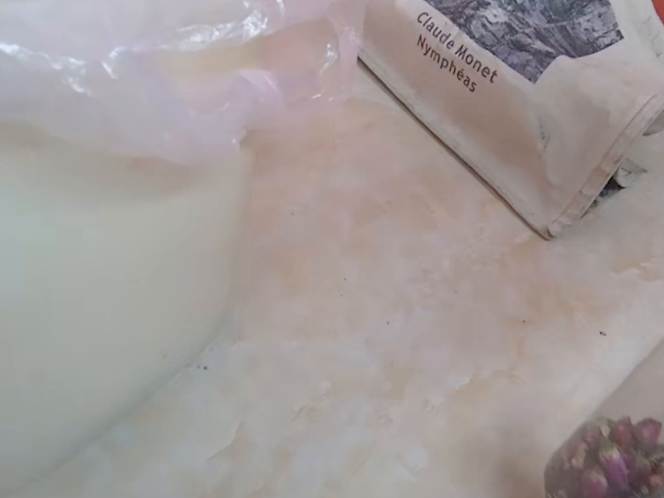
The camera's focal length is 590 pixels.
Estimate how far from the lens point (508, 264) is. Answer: Roughly 444 mm
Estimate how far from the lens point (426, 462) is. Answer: Roughly 333 mm
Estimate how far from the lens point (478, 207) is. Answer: Roughly 483 mm
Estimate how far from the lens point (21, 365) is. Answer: Roughly 233 mm
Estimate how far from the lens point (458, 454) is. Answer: Roughly 338 mm
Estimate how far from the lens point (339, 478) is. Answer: Roughly 322 mm
